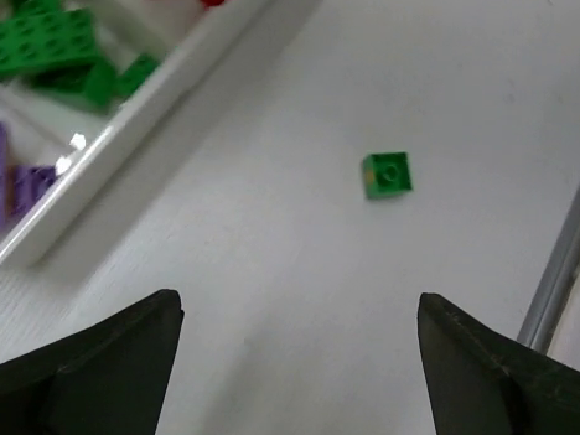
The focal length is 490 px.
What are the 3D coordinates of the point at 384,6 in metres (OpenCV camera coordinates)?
(0.082, -0.180, 0.424)

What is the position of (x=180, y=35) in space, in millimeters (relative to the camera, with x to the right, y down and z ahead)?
(-81, -135, 375)

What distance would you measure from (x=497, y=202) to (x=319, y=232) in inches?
6.53

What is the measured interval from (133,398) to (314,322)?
25.9 cm

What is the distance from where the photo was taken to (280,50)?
39.5cm

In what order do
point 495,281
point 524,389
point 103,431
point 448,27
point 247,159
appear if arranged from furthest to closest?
point 448,27
point 495,281
point 247,159
point 103,431
point 524,389

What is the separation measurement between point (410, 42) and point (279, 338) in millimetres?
274

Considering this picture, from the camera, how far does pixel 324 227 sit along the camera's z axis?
0.377m

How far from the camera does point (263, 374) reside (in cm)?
34.8

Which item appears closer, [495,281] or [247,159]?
[247,159]

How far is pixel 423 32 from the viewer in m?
0.428

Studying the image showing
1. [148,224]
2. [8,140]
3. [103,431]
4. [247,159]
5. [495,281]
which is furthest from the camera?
[495,281]

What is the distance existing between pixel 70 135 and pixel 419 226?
10.63 inches

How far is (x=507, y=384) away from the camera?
0.252 ft

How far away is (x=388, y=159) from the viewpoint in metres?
0.381

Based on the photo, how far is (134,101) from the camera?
0.269m

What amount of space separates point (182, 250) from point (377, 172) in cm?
15.8

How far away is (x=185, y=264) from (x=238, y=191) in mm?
67

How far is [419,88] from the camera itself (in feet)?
1.372

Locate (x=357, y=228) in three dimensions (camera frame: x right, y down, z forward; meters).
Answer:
(0.054, 0.009, 0.383)

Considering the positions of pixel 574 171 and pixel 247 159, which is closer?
pixel 247 159

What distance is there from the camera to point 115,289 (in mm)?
336

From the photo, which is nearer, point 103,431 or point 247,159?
point 103,431
